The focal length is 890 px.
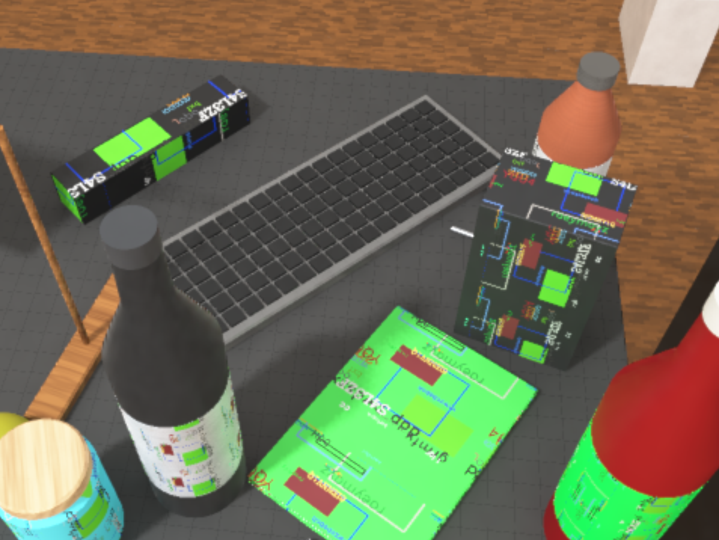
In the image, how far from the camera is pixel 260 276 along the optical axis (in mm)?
791

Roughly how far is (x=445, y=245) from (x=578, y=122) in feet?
0.593

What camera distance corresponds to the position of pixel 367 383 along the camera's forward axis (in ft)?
2.414

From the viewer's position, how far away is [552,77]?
1953mm

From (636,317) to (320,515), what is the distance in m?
1.051

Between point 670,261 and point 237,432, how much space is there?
4.006 ft

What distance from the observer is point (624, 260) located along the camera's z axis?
1653 mm

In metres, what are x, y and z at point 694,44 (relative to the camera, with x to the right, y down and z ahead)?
(0.674, -0.454, 1.852)

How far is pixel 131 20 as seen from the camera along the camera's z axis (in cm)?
204.6

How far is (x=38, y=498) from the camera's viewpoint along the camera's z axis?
0.556 metres

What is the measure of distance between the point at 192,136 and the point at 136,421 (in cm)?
39.7

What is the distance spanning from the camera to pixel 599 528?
59.1cm

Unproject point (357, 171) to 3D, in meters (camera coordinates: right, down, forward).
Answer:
(-0.002, -0.097, 0.875)

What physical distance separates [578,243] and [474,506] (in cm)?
21.6

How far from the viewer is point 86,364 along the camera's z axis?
73.7 cm

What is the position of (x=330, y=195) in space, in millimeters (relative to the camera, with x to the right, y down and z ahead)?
(-28, -71, 853)

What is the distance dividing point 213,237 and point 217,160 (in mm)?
114

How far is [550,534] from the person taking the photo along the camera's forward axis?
658mm
